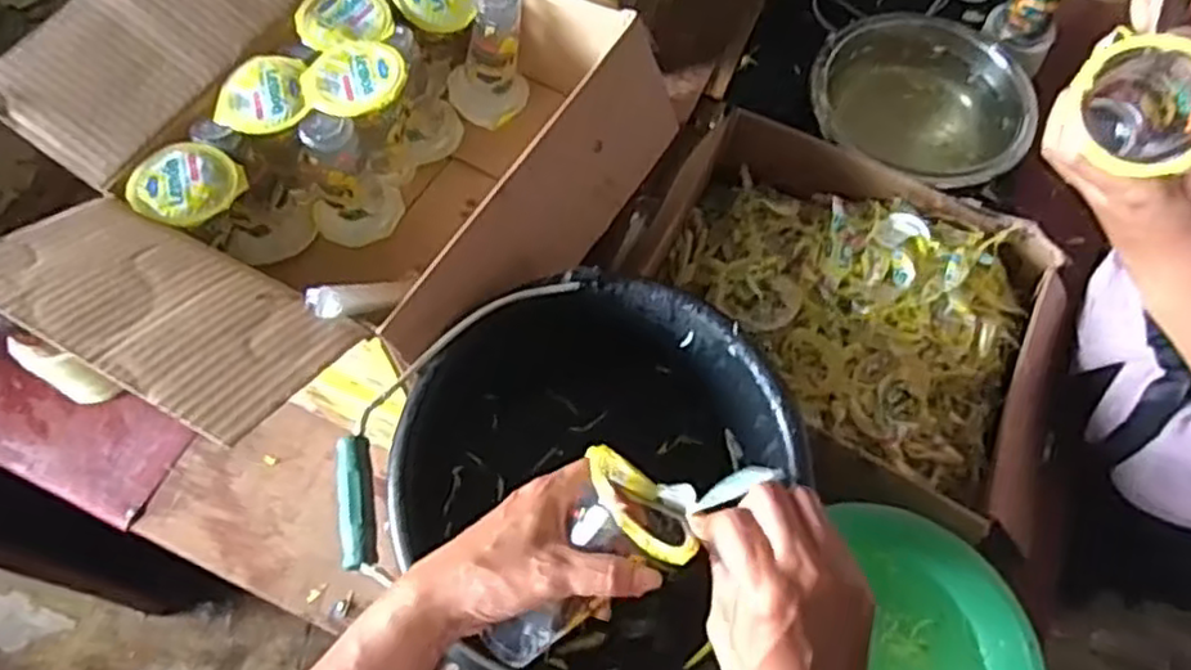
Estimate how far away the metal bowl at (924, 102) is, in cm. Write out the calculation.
Edge pixels: (809, 99), (1038, 99)
Physical size ≈ 24.7 cm
Apparent size = 1038 - 809 = 229 px
Focal length ≈ 820 px
Distance from the camera = focal length × physical size / apparent size = 820 × 24.7 / 229 = 88.4 cm
